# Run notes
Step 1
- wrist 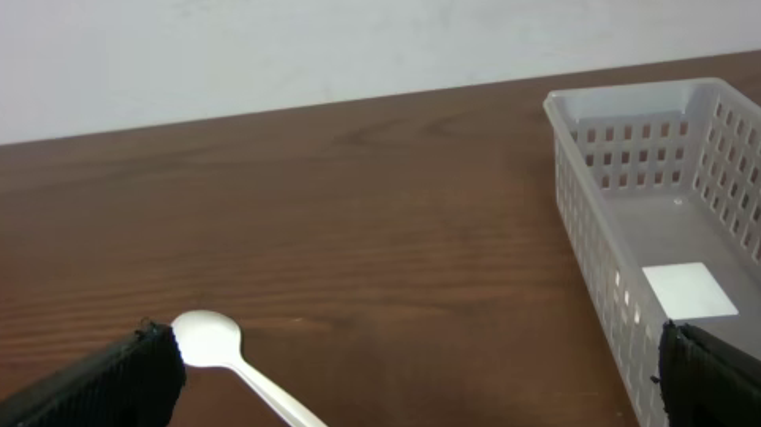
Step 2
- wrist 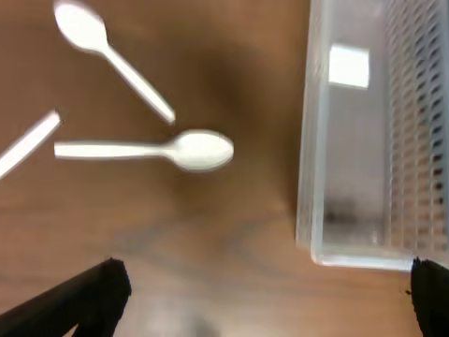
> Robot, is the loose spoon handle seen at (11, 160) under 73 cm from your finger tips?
Yes.
